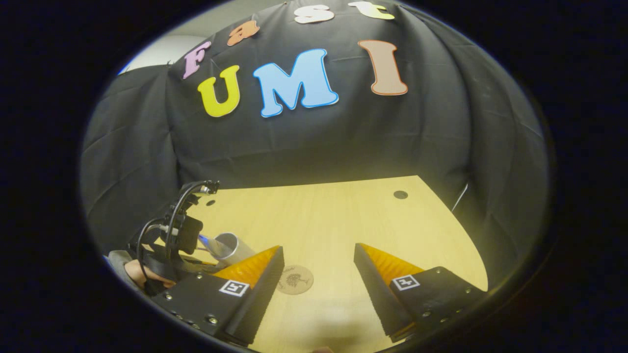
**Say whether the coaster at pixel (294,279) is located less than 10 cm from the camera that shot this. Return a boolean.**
False

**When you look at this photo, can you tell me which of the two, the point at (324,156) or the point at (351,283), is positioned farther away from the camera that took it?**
point at (324,156)

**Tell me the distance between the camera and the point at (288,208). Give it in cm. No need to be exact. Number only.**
58

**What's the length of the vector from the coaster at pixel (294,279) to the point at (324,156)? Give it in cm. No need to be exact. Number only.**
54

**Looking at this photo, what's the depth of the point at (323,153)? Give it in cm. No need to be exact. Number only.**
67

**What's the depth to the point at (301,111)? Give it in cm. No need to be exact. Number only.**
59

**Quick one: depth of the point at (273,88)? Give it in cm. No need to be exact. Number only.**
57

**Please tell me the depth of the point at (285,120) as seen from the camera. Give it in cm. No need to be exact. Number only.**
63

